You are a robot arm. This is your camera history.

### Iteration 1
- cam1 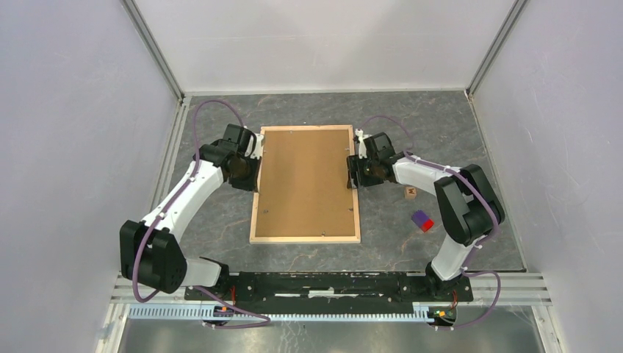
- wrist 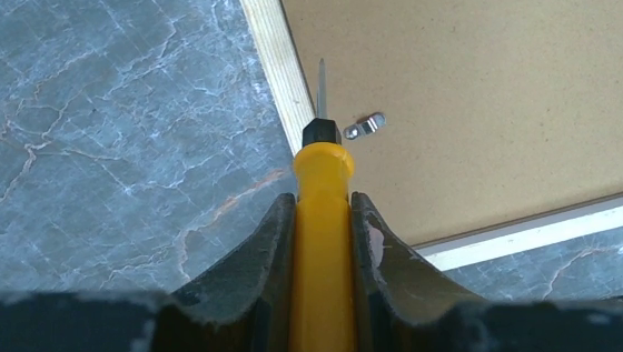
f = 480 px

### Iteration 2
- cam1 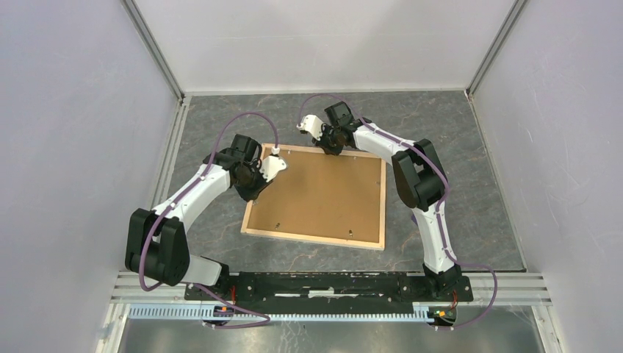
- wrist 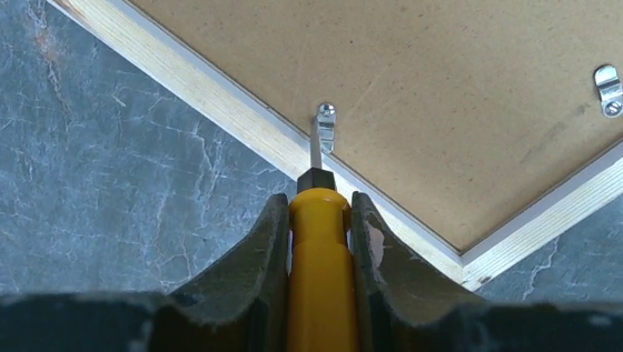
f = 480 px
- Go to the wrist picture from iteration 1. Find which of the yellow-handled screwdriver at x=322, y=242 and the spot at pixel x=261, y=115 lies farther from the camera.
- Farther: the spot at pixel x=261, y=115
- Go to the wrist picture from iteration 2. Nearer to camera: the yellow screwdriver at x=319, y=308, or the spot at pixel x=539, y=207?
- That would be the yellow screwdriver at x=319, y=308.

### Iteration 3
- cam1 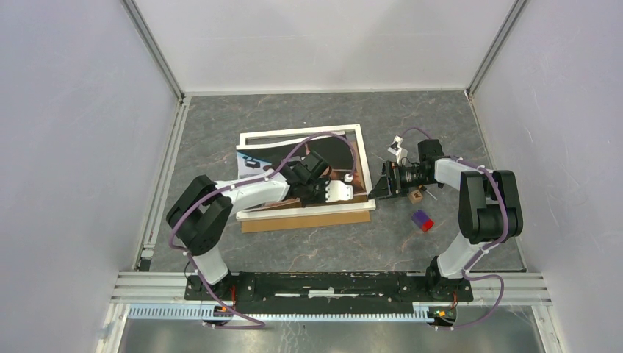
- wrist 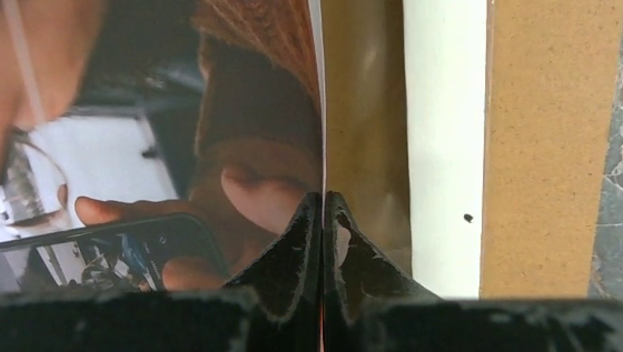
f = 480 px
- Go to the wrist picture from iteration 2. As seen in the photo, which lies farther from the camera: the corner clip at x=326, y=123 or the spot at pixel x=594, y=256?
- The spot at pixel x=594, y=256 lies farther out.
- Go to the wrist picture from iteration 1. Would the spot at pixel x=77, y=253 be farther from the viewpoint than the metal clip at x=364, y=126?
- yes
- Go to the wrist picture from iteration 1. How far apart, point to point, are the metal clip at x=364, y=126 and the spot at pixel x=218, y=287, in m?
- The distance is about 0.173 m.
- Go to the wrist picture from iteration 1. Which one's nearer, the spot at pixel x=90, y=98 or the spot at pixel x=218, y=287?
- The spot at pixel x=218, y=287 is closest.
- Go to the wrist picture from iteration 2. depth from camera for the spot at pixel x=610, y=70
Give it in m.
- 0.170 m, roughly.
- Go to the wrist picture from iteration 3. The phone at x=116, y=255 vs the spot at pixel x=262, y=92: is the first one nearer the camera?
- no
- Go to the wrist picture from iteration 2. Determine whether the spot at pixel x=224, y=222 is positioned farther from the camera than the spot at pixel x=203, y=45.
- yes
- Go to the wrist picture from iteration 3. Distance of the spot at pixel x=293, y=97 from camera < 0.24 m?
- yes
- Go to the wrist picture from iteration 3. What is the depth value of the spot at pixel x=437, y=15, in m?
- Somewhere near 0.130 m.
